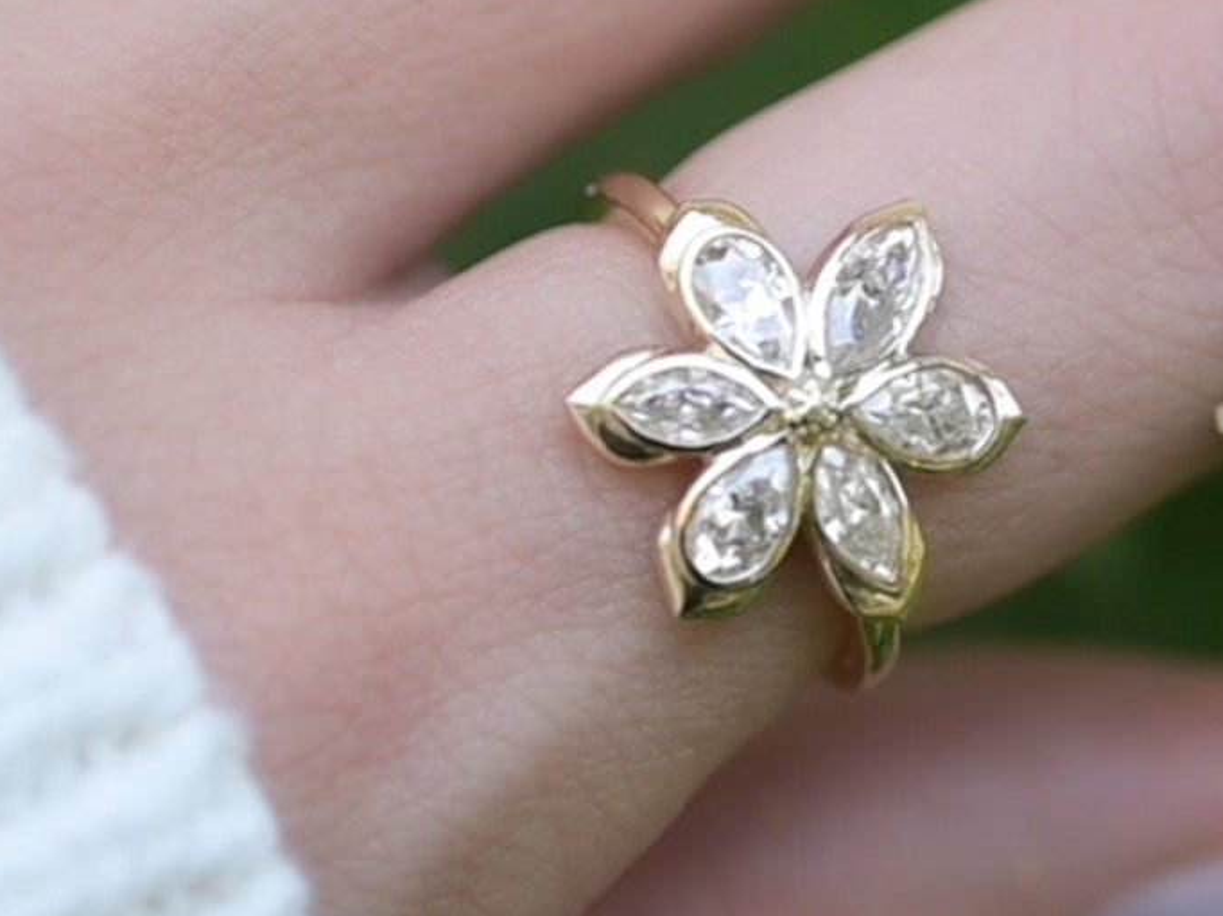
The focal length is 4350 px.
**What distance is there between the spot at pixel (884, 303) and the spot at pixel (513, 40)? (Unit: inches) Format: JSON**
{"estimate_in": 0.9}

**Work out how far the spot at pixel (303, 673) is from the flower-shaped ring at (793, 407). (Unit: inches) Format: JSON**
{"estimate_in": 0.9}

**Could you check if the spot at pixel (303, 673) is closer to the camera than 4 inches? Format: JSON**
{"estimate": false}

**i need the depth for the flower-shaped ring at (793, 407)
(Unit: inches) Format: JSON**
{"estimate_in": 7.0}

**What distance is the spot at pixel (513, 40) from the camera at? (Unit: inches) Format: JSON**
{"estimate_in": 7.6}

